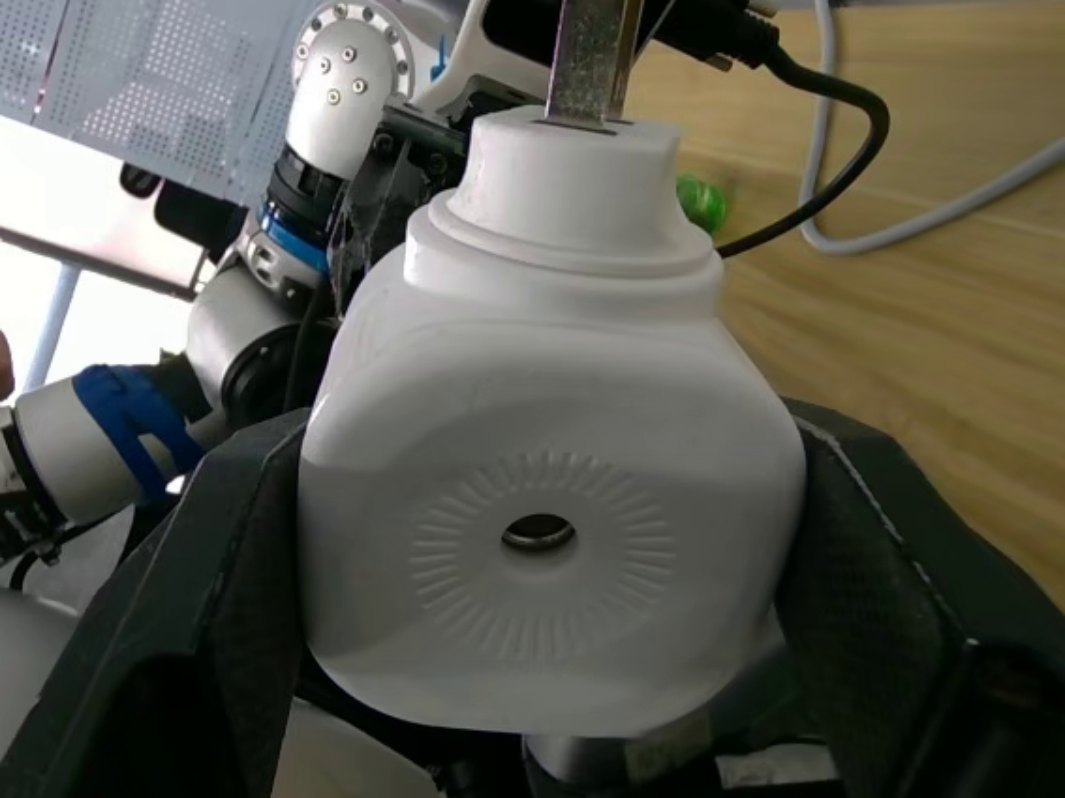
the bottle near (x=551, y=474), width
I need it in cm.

Approximately 5.2 centimetres

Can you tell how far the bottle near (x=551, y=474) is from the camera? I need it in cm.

Approximately 7.8 centimetres

